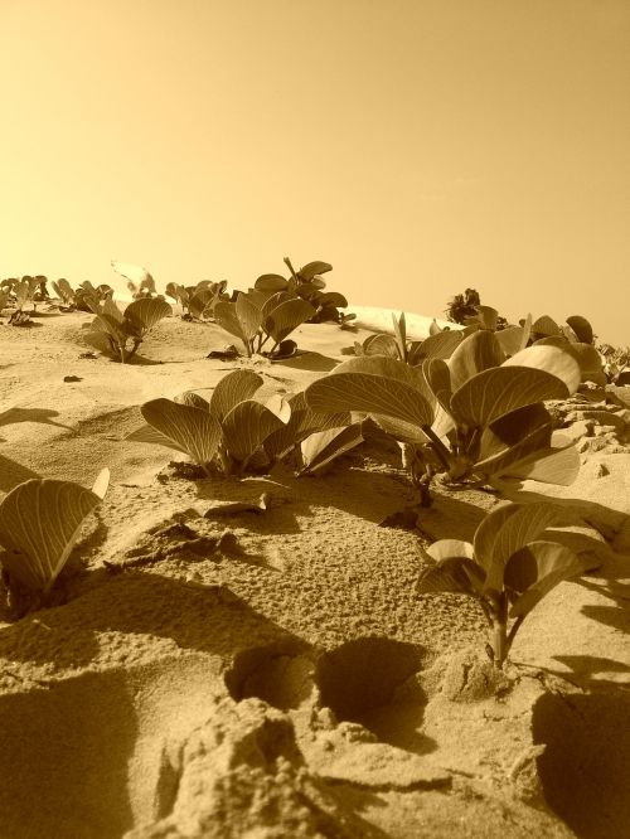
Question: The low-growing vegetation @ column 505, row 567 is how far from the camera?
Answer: approximately 53.7 cm

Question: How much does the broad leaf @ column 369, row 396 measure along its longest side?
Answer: approximately 8.2 cm

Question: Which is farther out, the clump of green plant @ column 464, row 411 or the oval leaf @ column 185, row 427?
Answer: the oval leaf

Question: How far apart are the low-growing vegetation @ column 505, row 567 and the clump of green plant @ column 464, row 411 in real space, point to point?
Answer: approximately 11.3 cm

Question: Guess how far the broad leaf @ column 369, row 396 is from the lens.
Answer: approximately 60.9 cm

